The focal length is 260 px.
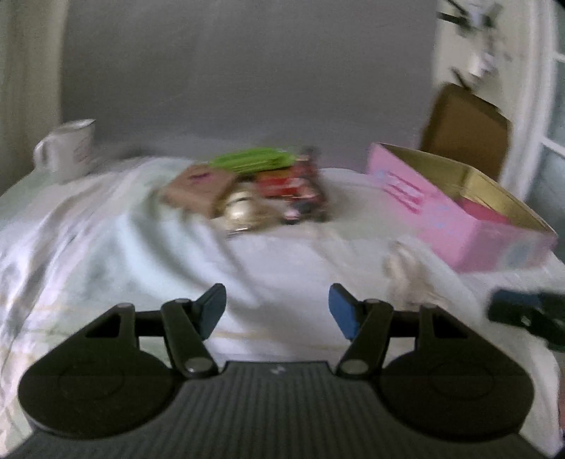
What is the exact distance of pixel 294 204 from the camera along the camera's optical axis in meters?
0.295

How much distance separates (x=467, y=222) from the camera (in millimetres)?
229

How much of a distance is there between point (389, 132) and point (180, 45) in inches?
17.04

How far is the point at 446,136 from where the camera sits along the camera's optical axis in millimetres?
477

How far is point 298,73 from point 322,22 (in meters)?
0.111

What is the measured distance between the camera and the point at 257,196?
336mm

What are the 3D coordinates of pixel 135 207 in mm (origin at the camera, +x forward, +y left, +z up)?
(251, 148, 24)

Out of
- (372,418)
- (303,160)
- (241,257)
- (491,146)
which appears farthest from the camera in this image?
(491,146)

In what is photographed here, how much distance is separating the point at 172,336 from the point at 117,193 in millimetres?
285

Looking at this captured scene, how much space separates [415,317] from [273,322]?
0.346 ft

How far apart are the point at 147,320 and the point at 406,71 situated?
1.870ft

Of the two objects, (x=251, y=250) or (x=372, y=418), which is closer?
(x=372, y=418)

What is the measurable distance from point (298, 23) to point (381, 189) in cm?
33.0

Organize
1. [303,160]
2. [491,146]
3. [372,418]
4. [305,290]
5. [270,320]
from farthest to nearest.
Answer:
[491,146], [303,160], [305,290], [270,320], [372,418]

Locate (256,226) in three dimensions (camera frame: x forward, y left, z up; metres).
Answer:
(0.274, 0.020, 0.004)

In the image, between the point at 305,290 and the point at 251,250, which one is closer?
the point at 305,290

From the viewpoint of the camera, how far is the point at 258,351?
0.491 feet

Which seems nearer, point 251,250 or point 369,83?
point 251,250

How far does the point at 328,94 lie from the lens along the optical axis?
1.419ft

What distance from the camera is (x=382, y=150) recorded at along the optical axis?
425 mm

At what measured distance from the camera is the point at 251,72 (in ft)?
1.309

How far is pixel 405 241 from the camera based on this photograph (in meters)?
0.291

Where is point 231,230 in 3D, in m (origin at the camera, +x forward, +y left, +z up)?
(0.263, 0.044, 0.001)
